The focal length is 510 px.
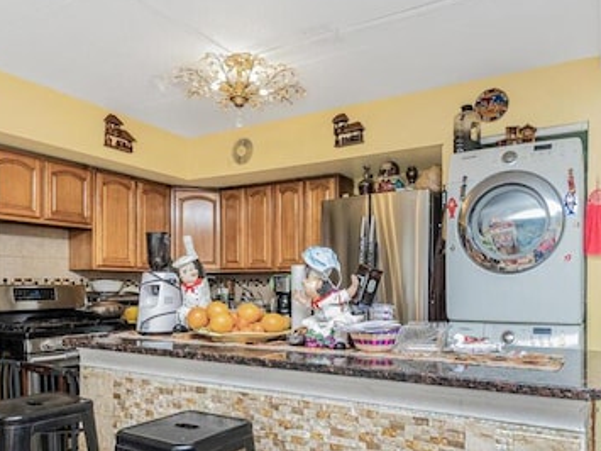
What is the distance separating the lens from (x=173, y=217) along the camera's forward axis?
184 inches

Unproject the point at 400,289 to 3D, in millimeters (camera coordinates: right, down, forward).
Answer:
(658, 422, 3302)

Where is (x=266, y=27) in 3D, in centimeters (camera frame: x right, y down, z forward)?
(-16, -96, 273)

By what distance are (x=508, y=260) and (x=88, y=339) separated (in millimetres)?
2205

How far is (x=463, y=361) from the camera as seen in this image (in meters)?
1.43

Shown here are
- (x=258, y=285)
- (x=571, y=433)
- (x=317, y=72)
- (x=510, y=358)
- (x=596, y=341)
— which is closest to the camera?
(x=571, y=433)

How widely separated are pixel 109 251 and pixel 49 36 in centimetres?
172

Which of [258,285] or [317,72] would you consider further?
[258,285]

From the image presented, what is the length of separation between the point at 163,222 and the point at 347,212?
5.86 ft

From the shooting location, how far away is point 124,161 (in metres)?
4.05

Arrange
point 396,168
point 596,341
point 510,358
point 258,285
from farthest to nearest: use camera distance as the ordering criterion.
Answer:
point 258,285 → point 396,168 → point 596,341 → point 510,358

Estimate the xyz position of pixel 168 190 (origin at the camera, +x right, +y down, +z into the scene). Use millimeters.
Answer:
(-1149, -281, 4699)

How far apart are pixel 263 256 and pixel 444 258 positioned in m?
1.77

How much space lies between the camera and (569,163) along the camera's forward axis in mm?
2763

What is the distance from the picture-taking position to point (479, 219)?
2.99 metres

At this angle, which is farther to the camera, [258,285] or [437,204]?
[258,285]

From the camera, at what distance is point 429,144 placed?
3.38 meters

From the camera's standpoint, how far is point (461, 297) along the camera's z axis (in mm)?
3003

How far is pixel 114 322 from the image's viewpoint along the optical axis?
12.7 ft

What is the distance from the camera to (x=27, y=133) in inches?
135

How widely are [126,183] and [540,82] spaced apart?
123 inches

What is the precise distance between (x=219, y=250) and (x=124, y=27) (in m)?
2.34

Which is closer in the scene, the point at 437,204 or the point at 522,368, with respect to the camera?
the point at 522,368
